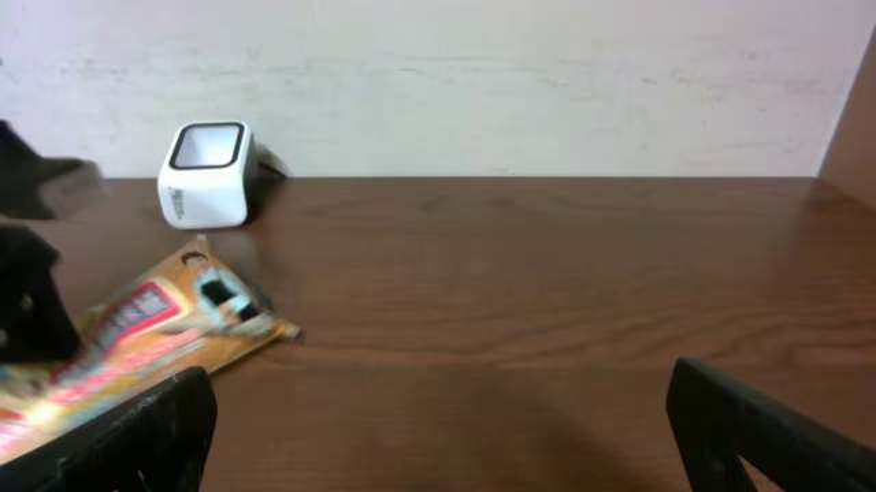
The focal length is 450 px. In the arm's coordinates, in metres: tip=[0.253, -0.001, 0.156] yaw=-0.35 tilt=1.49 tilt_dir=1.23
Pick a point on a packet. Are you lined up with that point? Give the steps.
Packet: at (189, 319)
Where the gripper would land if it went straight down: below the picture
Error right in the picture ≈ -0.175 m
Error up in the picture ≈ 0.177 m
Picture right, in the arm's axes = (cos(yaw), sin(yaw)) = (cos(-0.35), sin(-0.35)) = (0.939, -0.343)
Picture up, in the arm's axes = (-sin(yaw), cos(yaw)) = (0.343, 0.939)
Move = error right × picture right + error up × picture up = -0.175 × (0.939, -0.343) + 0.177 × (0.343, 0.939) = (-0.104, 0.226) m
New position = tip + move = (0.253, -0.001) + (-0.104, 0.226) = (0.149, 0.225) m
Distance to move = √((-0.104)² + 0.226²) = 0.249 m
Lined up (within 0.02 m)? 0.249 ≥ 0.02, so no
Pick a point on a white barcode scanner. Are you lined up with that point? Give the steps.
White barcode scanner: at (208, 175)
Where the gripper would land if it went straight down: below the picture
Error right in the picture ≈ -0.240 m
Error up in the picture ≈ 0.369 m
Picture right, in the arm's axes = (cos(yaw), sin(yaw)) = (cos(-0.35), sin(-0.35)) = (0.939, -0.343)
Picture up, in the arm's axes = (-sin(yaw), cos(yaw)) = (0.343, 0.939)
Move = error right × picture right + error up × picture up = -0.240 × (0.939, -0.343) + 0.369 × (0.343, 0.939) = (-0.099, 0.429) m
New position = tip + move = (0.253, -0.001) + (-0.099, 0.429) = (0.154, 0.428) m
Distance to move = √((-0.099)² + 0.429²) = 0.440 m
Lined up (within 0.02 m)? 0.440 ≥ 0.02, so no
